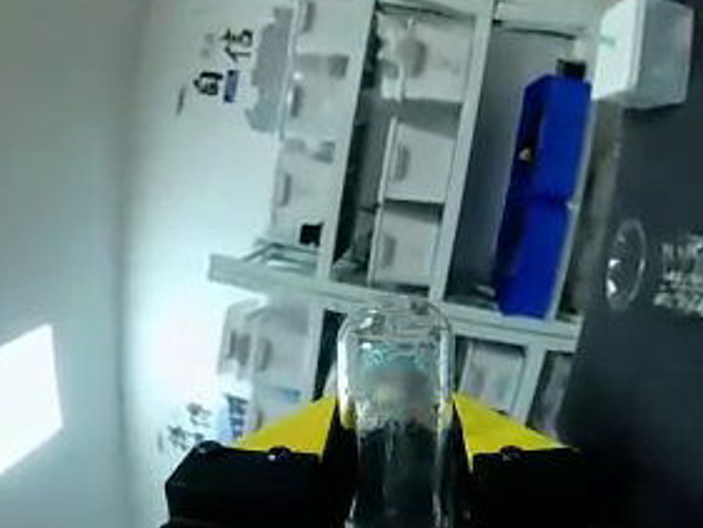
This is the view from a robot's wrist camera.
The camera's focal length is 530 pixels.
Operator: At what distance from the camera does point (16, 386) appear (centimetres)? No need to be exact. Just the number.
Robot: 200
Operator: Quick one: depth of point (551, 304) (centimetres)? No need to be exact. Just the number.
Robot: 176
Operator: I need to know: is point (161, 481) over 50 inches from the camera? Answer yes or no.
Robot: Yes.
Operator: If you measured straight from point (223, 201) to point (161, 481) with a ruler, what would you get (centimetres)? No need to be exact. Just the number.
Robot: 189
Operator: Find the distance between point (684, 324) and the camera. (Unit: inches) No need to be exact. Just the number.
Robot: 15
